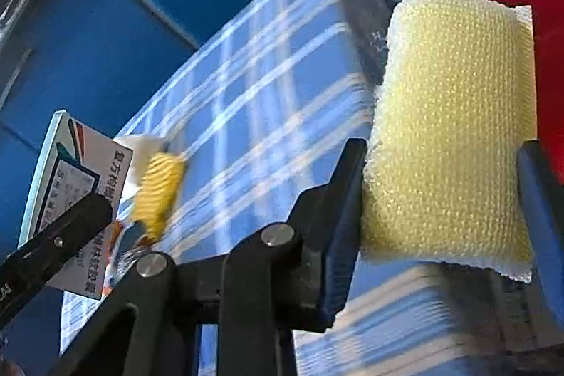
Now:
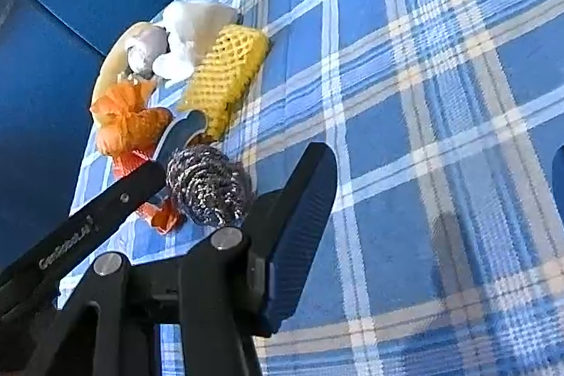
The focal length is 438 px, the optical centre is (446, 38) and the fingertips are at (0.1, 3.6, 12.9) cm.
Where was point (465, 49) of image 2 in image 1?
[292, 166]
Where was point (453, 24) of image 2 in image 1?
[287, 146]
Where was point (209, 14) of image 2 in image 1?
[142, 146]
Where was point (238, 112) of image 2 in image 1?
[168, 219]
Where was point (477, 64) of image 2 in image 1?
[298, 177]
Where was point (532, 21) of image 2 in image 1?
[332, 140]
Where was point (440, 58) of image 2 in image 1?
[279, 173]
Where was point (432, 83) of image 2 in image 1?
[274, 192]
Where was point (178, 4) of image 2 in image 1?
[122, 136]
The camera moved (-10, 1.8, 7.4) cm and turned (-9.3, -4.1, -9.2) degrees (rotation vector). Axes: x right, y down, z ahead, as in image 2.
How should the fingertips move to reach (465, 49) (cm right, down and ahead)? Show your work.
Match in image 1: (292, 166)
Lens distortion: too large to triangulate
Depth ≈ 21.4 cm
Right of the camera = (x − centre x) × depth ÷ focal length = (465 − 446) × 21.4 ÷ 438 = 0.9 cm
Down from the camera = (y − centre y) × depth ÷ focal length = (49 − 38) × 21.4 ÷ 438 = 0.5 cm
From the fingertips = (right, down, depth) − fingertips = (0.9, 0.5, 21.4) − (0.1, 3.6, 12.9) = (0.8, -3.1, 8.5) cm
Would closing now pinch that exact spot? no
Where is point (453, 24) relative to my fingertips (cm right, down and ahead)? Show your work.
Match in image 1: (287, 146)
Lens distortion: too large to triangulate
Depth ≈ 22.7 cm
Right of the camera = (x − centre x) × depth ÷ focal length = (453 − 446) × 22.7 ÷ 438 = 0.4 cm
Down from the camera = (y − centre y) × depth ÷ focal length = (24 − 38) × 22.7 ÷ 438 = -0.7 cm
From the fingertips = (right, down, depth) − fingertips = (0.4, -0.7, 22.7) − (0.1, 3.6, 12.9) = (0.3, -4.3, 9.8) cm
Would closing now pinch that exact spot? no
